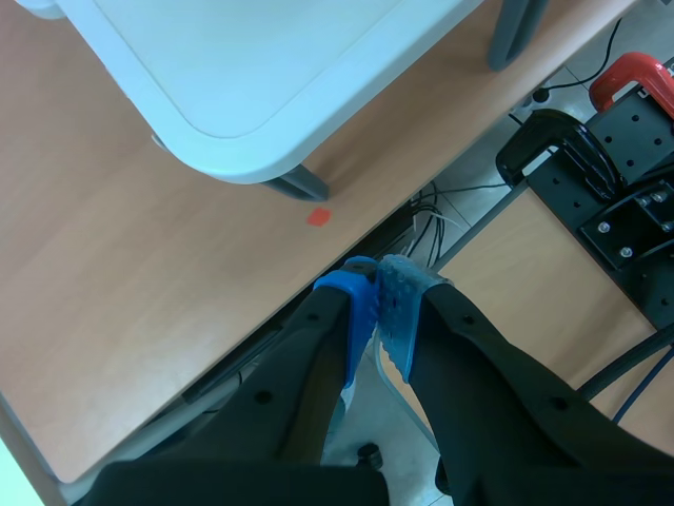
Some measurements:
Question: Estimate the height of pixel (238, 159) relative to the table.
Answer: It's 228 mm up.

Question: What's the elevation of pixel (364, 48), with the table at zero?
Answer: It's 227 mm up.

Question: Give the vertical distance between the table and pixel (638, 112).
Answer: Its height is 28 mm.

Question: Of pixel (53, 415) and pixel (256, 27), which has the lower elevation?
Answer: It's pixel (53, 415).

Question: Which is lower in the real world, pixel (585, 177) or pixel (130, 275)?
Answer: It's pixel (130, 275).

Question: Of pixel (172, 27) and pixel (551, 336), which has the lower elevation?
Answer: Pixel (551, 336) is lower.

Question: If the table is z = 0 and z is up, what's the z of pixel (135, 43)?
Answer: It's 233 mm up.

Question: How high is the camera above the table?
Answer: The camera is at 459 mm.

